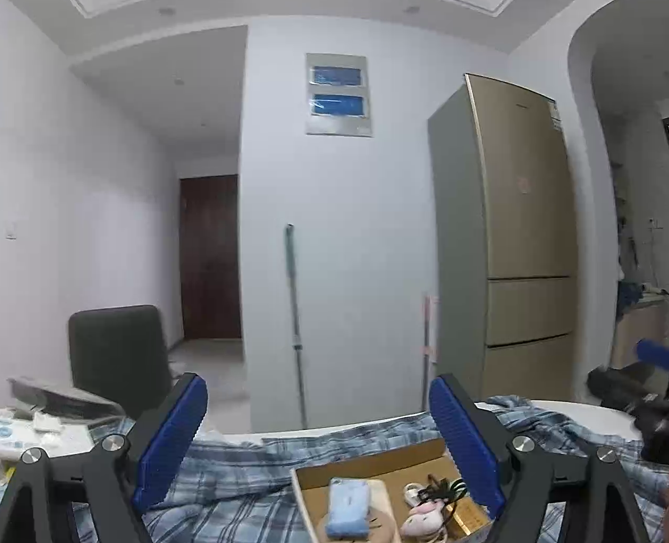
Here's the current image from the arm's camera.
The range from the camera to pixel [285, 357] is 1.5 metres.
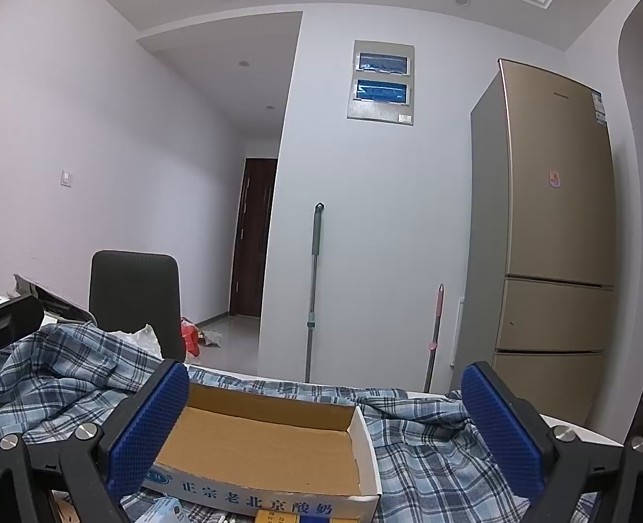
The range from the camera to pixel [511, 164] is 0.9 metres.
